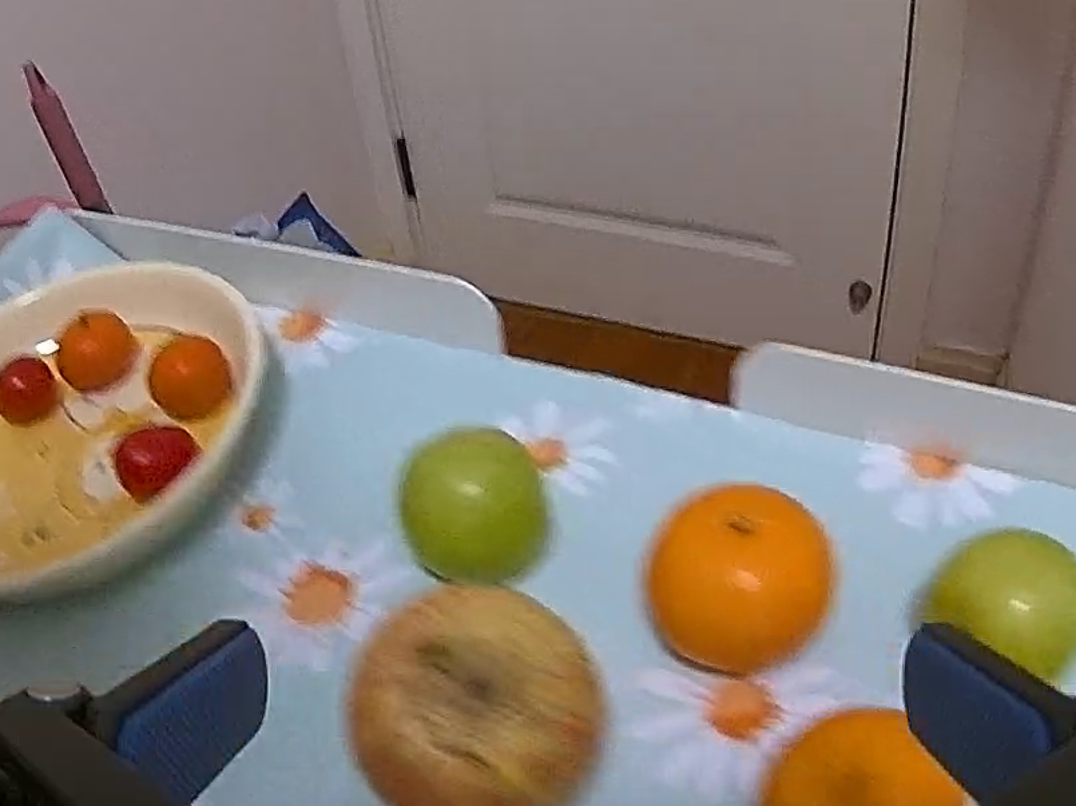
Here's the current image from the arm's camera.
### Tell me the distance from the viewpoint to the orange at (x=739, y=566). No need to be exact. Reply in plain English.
The depth is 29 centimetres.

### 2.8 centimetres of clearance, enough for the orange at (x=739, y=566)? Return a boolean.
false

